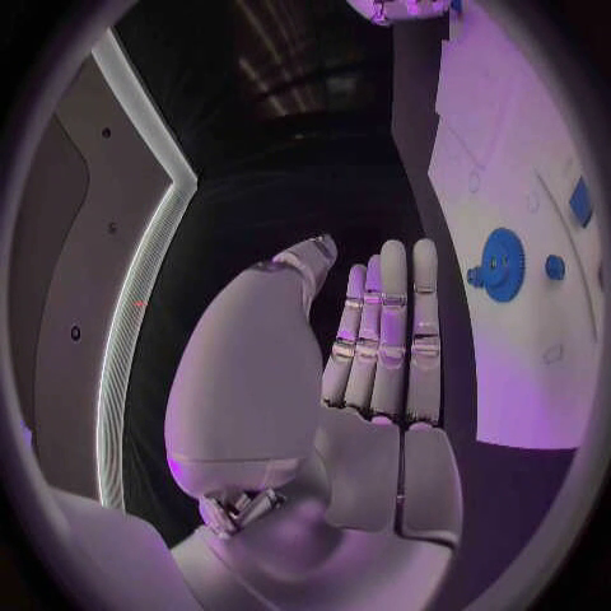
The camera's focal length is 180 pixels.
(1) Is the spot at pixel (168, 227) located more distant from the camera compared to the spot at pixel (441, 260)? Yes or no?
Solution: Yes
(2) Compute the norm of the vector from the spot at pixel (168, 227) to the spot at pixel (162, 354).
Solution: Around 91.0cm.
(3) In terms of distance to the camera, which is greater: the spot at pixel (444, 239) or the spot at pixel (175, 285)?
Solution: The spot at pixel (175, 285) lies farther out.
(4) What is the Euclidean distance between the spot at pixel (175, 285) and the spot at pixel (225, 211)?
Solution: They're about 52.4cm apart.
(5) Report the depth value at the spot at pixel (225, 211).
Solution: About 99.6cm.
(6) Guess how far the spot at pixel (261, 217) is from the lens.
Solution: Approximately 85.1cm.
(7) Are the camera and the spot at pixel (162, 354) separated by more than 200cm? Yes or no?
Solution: No
